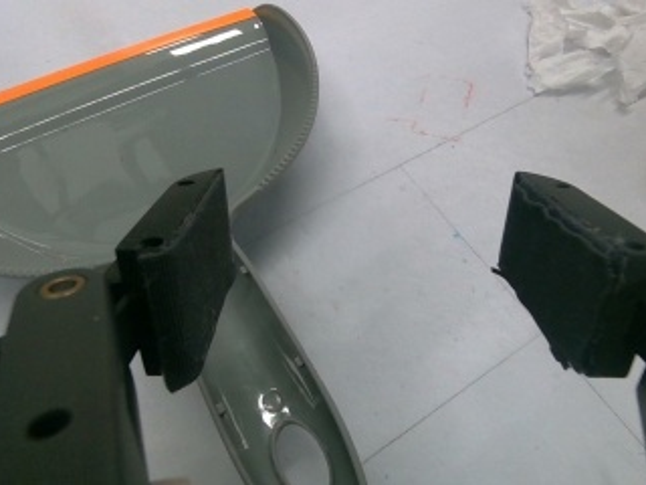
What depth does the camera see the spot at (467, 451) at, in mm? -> Around 142 millimetres.
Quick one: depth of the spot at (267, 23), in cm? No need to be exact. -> Around 24 centimetres.
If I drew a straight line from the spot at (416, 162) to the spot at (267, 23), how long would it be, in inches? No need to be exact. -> Around 5 inches.
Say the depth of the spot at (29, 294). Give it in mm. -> Around 74 millimetres.
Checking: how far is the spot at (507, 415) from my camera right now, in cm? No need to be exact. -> Around 15 centimetres.
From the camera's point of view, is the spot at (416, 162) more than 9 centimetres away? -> Yes.
